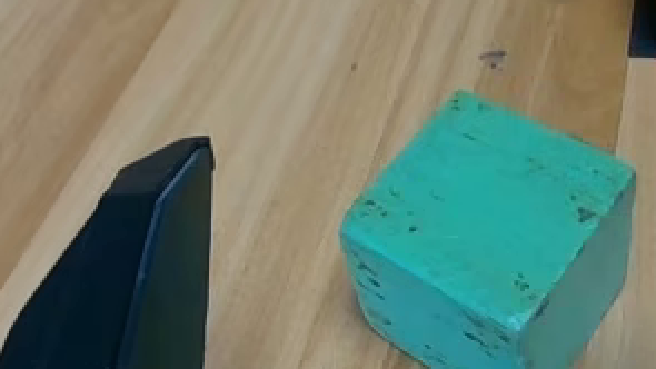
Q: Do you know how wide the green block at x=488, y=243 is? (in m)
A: Just about 0.052 m.
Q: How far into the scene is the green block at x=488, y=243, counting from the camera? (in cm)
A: The green block at x=488, y=243 sits about 16.2 cm away.
